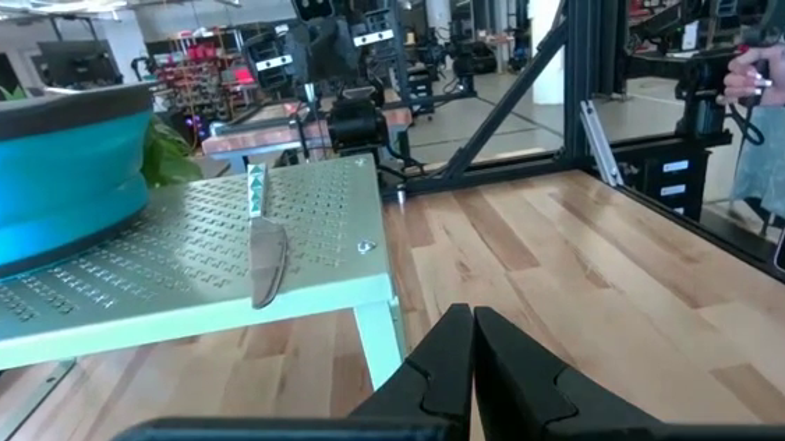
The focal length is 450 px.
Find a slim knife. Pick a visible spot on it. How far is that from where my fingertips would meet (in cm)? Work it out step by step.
Where the fingertips would meet: at (470, 334), depth ≈ 11.0 cm
Slim knife: at (268, 239), depth ≈ 22.7 cm
Forward = object depth - fingertip depth = 22.7 - 11.0 = 11.7 cm
Right of the fingertips ≈ -9.0 cm
Down from the fingertips ≈ -2.7 cm
Total distance = sqrt(forward^2 + right^2 + down^2) = sqrt(11.7^2 + (-9.0)^2 + (-2.7)^2) = 15.0 cm
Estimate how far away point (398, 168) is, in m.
0.815
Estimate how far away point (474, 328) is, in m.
0.092
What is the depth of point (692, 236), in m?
0.520
